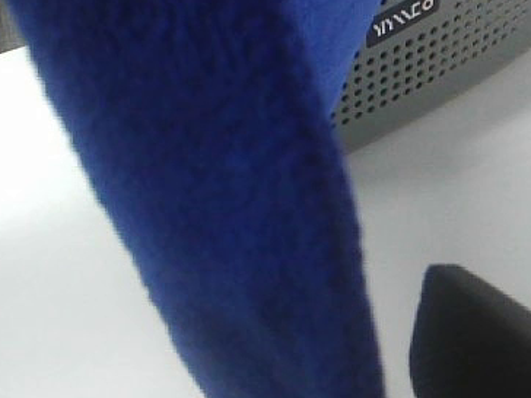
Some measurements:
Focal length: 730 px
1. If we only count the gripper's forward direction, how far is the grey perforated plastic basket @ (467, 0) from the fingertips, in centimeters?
Approximately 36.1 centimeters.
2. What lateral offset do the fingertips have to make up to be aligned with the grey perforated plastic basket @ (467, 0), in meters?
Right by 0.200 meters.
